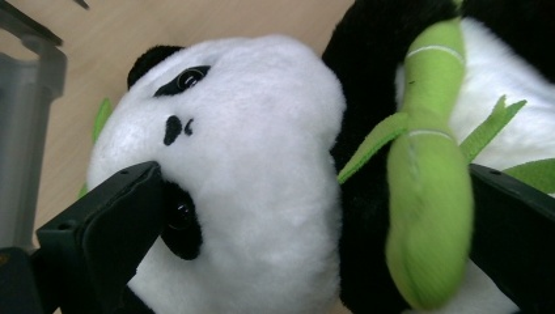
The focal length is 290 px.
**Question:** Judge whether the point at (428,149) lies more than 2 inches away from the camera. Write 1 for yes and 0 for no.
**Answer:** 1

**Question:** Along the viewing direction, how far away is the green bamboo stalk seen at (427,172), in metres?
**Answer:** Somewhere near 0.07 metres.

